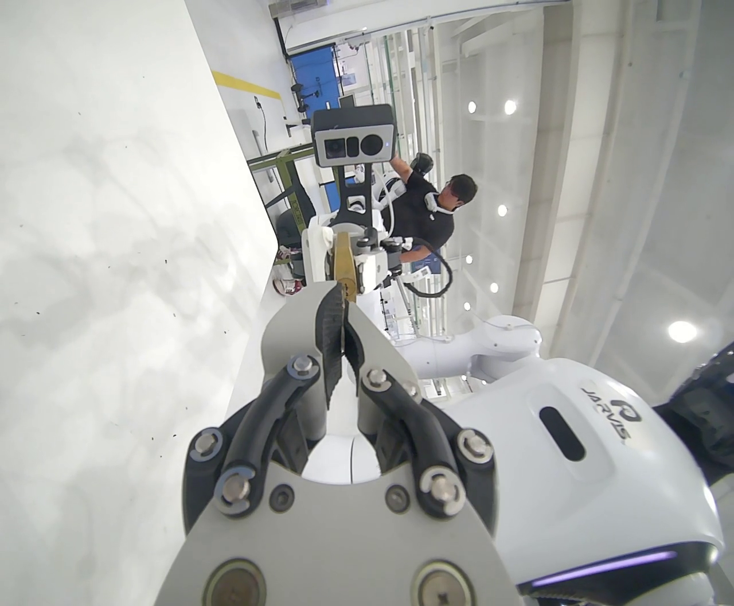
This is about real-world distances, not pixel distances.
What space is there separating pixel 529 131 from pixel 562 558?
5.11m

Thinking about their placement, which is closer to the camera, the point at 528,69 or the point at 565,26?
the point at 565,26

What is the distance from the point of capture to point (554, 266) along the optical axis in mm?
3957

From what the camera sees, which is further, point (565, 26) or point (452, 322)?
point (452, 322)

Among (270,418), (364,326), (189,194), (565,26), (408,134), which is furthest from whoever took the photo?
(408,134)

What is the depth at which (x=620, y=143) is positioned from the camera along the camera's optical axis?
8.856 ft

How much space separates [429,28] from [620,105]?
359.8 centimetres

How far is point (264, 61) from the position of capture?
353.0cm

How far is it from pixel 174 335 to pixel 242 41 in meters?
4.03

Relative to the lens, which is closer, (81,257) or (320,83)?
(81,257)

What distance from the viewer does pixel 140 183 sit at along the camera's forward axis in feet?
0.91

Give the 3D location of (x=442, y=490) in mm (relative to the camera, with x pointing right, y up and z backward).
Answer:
(20, -39, -57)

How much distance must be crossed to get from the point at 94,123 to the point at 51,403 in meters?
0.24

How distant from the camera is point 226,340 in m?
0.38

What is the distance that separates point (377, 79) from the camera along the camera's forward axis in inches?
199.69

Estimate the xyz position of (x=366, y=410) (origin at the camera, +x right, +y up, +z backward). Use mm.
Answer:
(6, -33, -86)

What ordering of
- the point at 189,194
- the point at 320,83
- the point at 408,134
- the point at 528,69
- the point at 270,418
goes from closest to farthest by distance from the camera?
1. the point at 270,418
2. the point at 189,194
3. the point at 528,69
4. the point at 320,83
5. the point at 408,134

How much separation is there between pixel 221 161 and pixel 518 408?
1.983ft

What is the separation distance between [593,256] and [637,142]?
4.325 feet

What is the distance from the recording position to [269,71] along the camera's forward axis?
3692 millimetres

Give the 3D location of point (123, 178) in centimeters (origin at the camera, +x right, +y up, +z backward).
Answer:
(-21.7, 12.4, -25.4)

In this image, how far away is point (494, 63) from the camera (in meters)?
4.02

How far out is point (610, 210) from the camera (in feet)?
9.68
